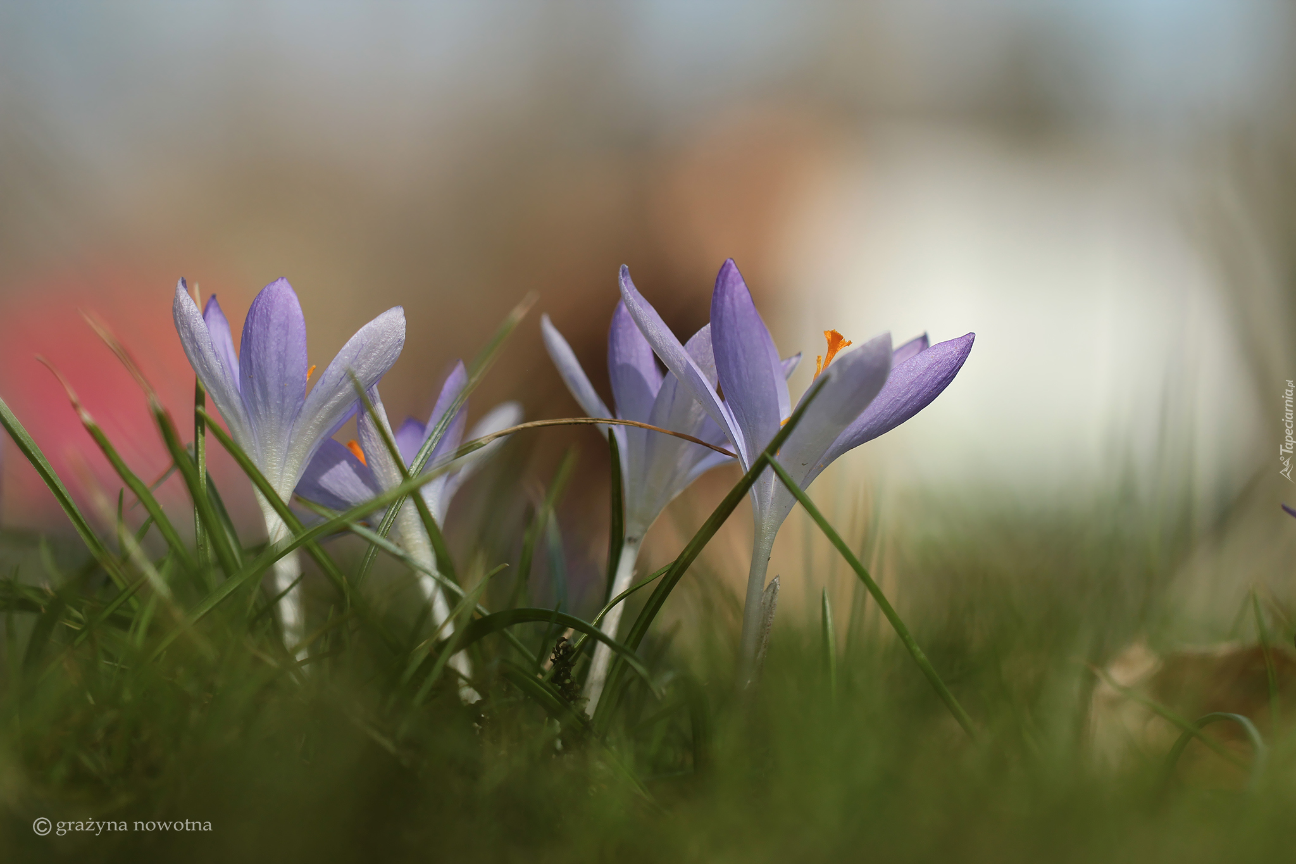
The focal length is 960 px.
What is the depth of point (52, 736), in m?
0.119
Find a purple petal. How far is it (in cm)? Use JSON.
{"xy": [273, 375], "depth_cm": 14.0}
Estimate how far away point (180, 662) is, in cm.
12.9
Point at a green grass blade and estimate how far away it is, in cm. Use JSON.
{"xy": [692, 554], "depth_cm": 13.1}
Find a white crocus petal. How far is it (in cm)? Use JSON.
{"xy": [342, 388], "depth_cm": 14.0}
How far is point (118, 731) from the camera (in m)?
0.118
